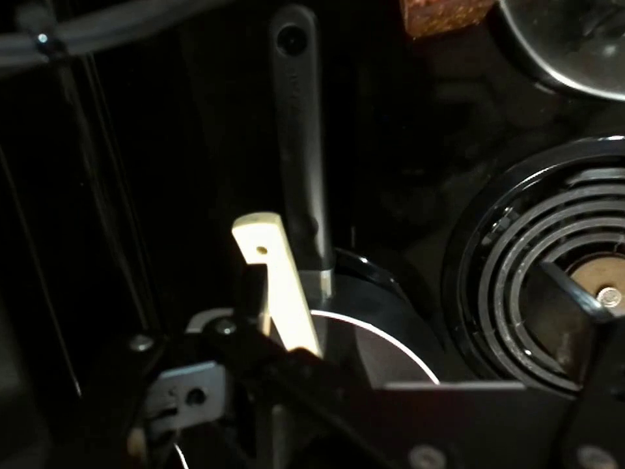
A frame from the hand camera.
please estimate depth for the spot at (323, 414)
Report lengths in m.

0.080 m

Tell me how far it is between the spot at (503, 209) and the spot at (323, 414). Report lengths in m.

0.325 m

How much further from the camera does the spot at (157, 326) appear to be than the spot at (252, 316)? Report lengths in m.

0.336 m

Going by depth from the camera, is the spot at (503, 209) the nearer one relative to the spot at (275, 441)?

no

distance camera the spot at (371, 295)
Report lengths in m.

0.357 m

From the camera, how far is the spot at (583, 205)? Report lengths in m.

0.349 m

